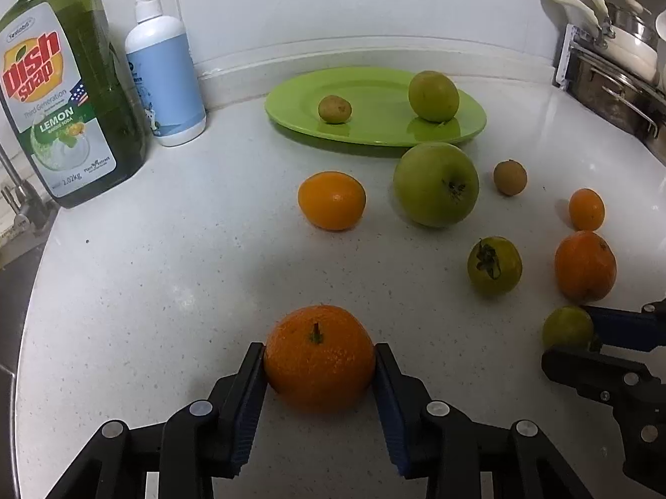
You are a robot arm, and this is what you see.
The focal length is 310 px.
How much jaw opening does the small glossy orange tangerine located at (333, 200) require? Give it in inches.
Approximately 1.5 inches
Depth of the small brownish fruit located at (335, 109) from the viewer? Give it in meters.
Approximately 0.237 meters
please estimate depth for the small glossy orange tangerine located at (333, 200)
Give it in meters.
Approximately 0.159 meters
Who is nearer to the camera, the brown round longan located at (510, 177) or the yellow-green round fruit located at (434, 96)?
The brown round longan
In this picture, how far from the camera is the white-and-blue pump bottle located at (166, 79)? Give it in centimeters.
Approximately 21.1 centimeters
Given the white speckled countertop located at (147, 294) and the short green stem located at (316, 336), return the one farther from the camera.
The white speckled countertop
